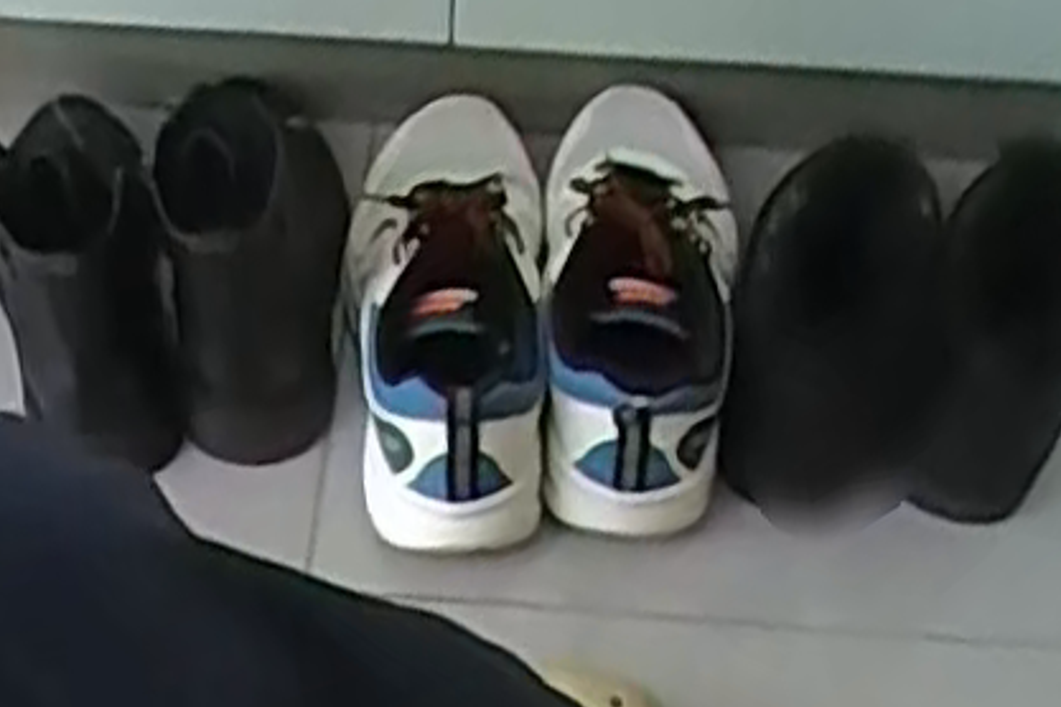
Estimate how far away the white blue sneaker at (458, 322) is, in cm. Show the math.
Edge pixels: (441, 96), (449, 554)
Real size across the view ≈ 24.3 cm
Apparent size = sqrt((449 - 441)^2 + (554 - 96)^2) = 458 px
Focal length ≈ 1600 px
Depth = focal length * real size / apparent size = 1600 * 24.3 / 458 = 84.9 cm
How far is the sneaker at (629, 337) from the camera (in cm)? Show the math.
Edge pixels: (640, 84), (640, 537)
Real size across the view ≈ 24.1 cm
Apparent size = 537 - 84 = 453 px
Depth = focal length * real size / apparent size = 1600 * 24.1 / 453 = 85.1 cm
